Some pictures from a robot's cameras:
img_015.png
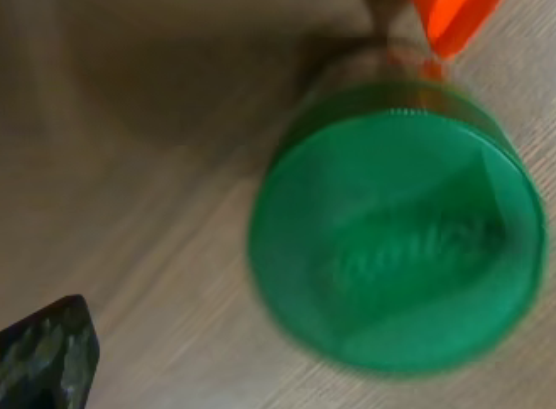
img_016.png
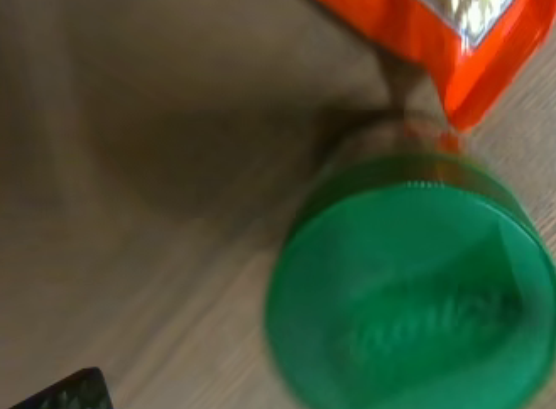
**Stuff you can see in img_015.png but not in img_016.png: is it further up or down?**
Down.

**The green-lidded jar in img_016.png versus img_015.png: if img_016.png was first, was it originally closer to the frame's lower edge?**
Yes.

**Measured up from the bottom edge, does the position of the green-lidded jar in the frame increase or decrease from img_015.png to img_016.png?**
Decrease.

